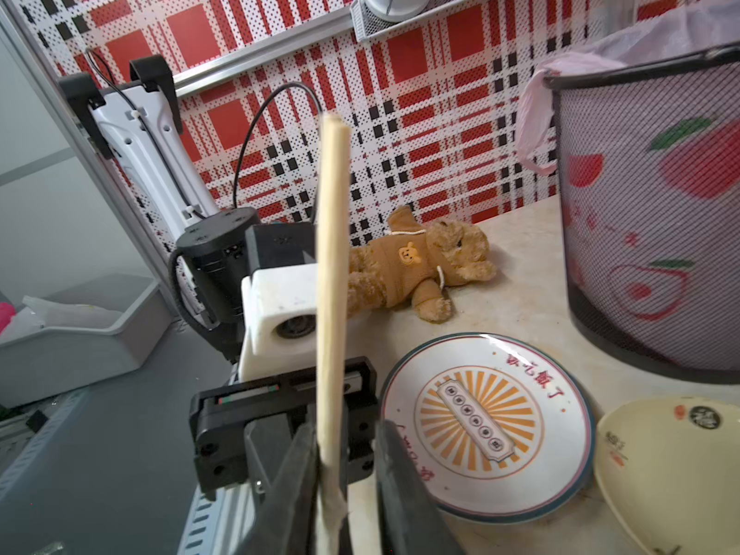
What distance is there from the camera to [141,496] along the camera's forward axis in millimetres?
359

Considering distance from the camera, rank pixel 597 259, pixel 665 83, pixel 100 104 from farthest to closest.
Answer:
pixel 597 259
pixel 100 104
pixel 665 83

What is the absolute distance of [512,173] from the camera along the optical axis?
2.447ft

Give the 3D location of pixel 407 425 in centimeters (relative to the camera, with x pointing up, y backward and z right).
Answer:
(-15.0, -34.6, 3.9)

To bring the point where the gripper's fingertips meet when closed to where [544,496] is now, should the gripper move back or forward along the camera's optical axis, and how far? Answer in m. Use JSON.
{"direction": "forward", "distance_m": 0.166}

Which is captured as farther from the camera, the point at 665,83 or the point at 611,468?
the point at 611,468

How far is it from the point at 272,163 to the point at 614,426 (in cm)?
63.9

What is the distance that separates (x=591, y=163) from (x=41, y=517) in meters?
0.727

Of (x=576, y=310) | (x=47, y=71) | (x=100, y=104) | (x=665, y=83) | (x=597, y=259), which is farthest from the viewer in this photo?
(x=47, y=71)

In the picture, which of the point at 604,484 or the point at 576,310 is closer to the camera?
the point at 604,484

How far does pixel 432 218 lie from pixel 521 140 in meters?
0.381

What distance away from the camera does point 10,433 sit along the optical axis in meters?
0.503

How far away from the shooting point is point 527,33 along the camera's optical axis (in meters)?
0.627

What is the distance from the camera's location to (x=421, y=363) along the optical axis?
0.405m

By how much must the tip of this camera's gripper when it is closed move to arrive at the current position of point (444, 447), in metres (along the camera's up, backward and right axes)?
(-0.109, -0.225, 0.080)

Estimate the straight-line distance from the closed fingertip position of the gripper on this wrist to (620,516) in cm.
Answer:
26.2

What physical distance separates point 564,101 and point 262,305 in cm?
31.5

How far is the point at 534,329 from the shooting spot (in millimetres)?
428

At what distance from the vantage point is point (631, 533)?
0.234m

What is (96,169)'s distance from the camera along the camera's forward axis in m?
0.557

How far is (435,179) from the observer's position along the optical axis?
71.4 centimetres

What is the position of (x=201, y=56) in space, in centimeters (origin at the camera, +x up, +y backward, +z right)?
(37.2, -53.1, -30.6)

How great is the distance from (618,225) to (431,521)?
0.320 metres

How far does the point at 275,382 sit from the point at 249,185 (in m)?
0.572

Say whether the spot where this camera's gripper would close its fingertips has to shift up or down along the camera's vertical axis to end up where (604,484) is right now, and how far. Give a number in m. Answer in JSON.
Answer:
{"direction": "down", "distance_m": 0.102}

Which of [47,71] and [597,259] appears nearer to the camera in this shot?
[597,259]

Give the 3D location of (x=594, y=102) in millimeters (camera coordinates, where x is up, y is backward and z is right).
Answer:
(129, -261, 176)
